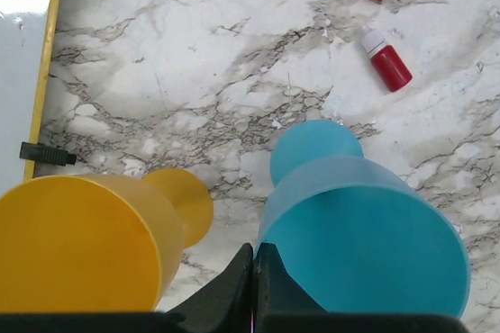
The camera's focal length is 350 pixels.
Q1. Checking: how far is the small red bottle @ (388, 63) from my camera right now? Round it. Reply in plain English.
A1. Measured from the camera, the small red bottle @ (388, 63) is 29 centimeters away.

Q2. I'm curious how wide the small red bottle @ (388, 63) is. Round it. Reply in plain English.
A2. To grasp the small red bottle @ (388, 63), the gripper must open about 2 centimeters.

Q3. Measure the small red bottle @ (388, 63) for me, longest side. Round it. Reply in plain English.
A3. The longest visible dimension of the small red bottle @ (388, 63) is 6 centimeters.

